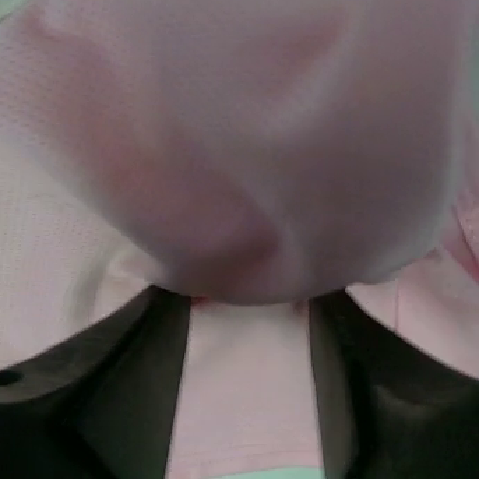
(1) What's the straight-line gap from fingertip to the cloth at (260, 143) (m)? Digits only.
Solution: 0.053
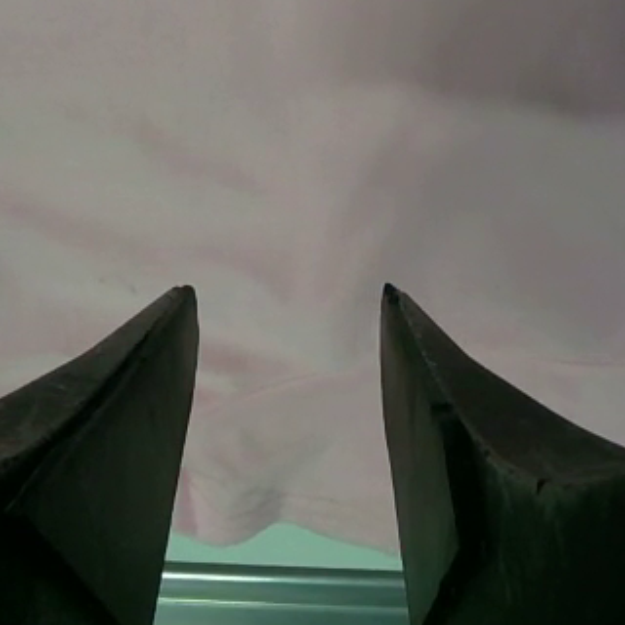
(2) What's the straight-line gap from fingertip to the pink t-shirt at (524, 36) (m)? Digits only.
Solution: 0.094
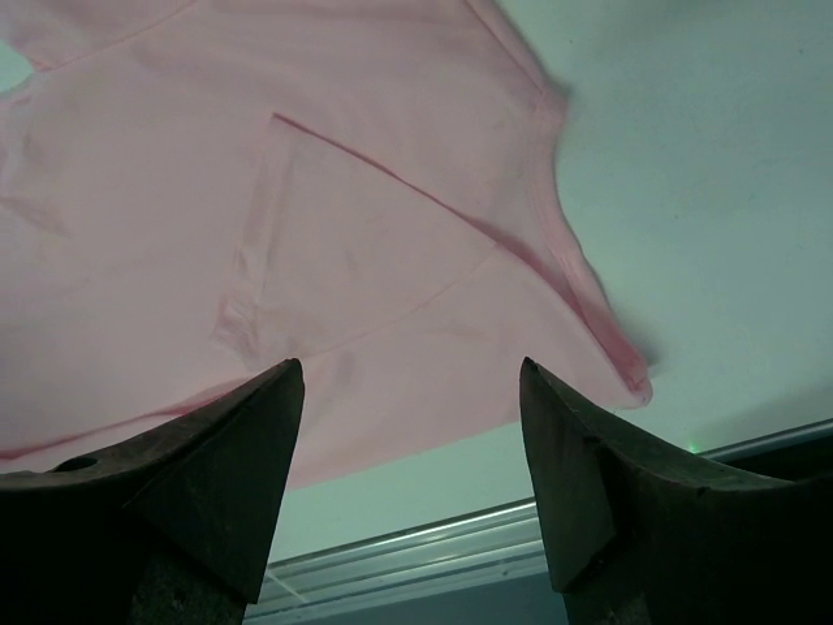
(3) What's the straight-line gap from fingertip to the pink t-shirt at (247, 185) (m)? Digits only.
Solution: 0.183
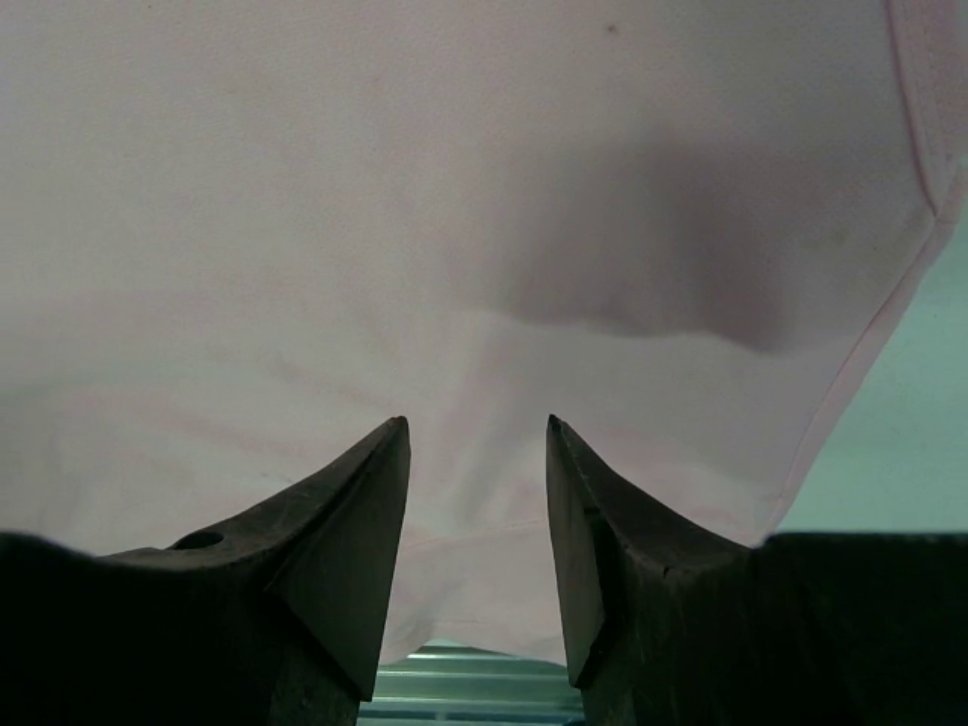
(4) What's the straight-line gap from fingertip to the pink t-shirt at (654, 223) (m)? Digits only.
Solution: 0.075
